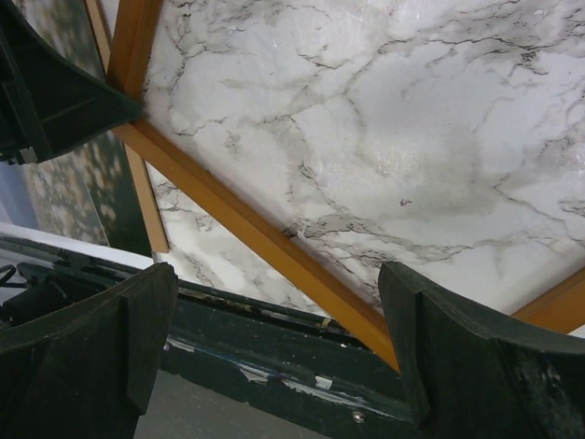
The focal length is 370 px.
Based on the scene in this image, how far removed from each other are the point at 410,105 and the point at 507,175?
0.065 metres

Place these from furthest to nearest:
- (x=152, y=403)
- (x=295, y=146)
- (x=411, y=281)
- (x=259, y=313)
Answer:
1. (x=152, y=403)
2. (x=259, y=313)
3. (x=295, y=146)
4. (x=411, y=281)

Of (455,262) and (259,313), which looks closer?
(455,262)

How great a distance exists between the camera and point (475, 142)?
0.196 m

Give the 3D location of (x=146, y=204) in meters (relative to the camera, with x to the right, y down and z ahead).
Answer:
(-0.137, -0.014, 0.342)

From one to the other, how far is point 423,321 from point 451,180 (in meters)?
0.132

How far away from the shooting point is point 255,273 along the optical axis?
317mm

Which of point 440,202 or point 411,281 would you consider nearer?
point 411,281

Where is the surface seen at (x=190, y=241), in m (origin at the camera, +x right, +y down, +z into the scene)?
(-0.094, 0.020, 0.340)

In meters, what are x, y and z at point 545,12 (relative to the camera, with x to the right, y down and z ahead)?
(0.113, -0.093, 0.163)

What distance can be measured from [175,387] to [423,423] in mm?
439

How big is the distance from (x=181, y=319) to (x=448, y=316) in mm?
366

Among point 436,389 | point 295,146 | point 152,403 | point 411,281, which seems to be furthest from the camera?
point 152,403

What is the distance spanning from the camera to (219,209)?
0.287 meters

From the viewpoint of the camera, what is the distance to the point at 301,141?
9.65 inches

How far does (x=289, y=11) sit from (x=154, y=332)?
19.0cm

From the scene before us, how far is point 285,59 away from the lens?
0.228 m

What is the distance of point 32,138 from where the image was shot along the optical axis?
21.1 centimetres

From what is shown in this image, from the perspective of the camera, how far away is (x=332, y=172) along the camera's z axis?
24.4 centimetres

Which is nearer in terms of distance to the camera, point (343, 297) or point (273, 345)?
point (343, 297)

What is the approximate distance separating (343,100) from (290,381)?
264mm

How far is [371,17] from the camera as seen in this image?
0.642 ft

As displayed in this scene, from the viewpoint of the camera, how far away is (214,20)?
0.784 ft
